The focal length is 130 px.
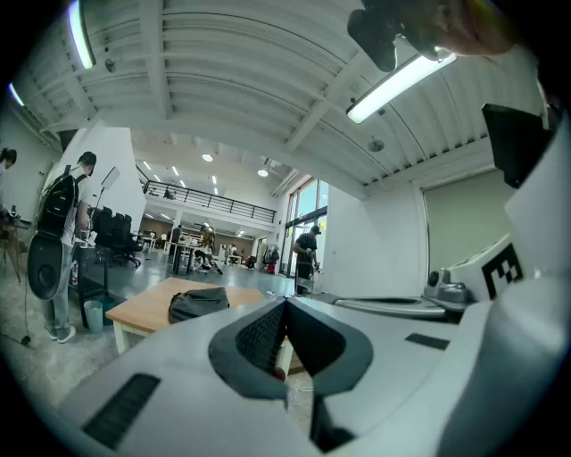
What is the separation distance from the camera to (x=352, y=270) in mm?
2672

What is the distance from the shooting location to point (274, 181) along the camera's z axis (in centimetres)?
761.9

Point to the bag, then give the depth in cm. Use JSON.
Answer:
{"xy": [199, 304], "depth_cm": 69.1}

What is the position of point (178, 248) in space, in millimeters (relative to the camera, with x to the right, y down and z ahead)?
(-2727, 493, 2969)

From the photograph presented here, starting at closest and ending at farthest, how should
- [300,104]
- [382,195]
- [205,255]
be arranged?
1. [300,104]
2. [382,195]
3. [205,255]

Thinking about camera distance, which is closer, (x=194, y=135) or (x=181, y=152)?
(x=194, y=135)

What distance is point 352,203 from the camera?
120.25 inches

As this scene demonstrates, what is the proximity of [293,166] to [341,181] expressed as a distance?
987 mm

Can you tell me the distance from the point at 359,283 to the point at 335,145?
2601mm

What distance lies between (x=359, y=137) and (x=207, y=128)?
2.164 meters

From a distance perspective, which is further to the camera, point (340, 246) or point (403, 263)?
point (340, 246)

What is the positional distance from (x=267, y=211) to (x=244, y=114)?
6.059 m

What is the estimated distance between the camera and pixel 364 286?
7.579 ft

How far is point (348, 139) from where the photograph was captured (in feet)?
5.317

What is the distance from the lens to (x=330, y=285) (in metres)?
3.135

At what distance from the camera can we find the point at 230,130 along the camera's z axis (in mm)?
1609

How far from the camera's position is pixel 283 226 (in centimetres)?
675.5

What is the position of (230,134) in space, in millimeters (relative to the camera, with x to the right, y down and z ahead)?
(-760, -1372, 1619)
